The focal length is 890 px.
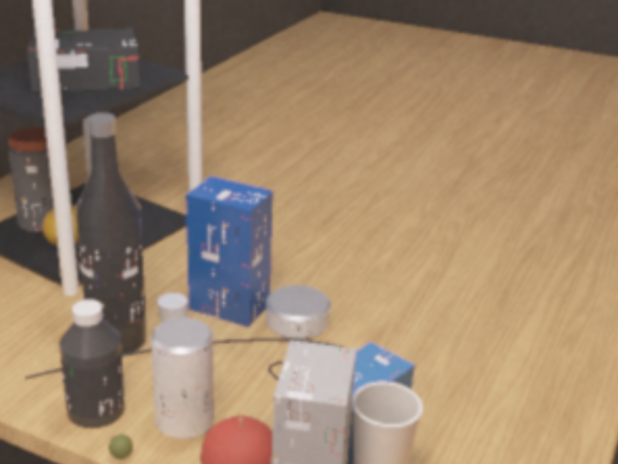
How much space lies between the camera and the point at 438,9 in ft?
8.074

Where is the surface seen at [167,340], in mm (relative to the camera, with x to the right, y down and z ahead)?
(-149, 114, 932)

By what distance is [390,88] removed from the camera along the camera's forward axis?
203.8 cm

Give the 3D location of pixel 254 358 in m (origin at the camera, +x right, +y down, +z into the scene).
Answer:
(-0.068, 0.159, 1.114)

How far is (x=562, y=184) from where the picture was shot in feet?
5.305

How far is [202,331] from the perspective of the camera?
3.112 ft

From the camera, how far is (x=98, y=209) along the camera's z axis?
1014mm

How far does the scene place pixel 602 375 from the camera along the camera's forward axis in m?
1.120

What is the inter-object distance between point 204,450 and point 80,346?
0.179 meters

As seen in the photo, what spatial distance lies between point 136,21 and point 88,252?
2.895ft

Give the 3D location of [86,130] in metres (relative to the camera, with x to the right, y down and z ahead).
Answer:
(-0.373, -0.171, 1.484)

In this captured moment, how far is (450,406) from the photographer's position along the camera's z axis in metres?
1.051

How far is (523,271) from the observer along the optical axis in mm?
1337

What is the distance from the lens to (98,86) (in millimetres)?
1233
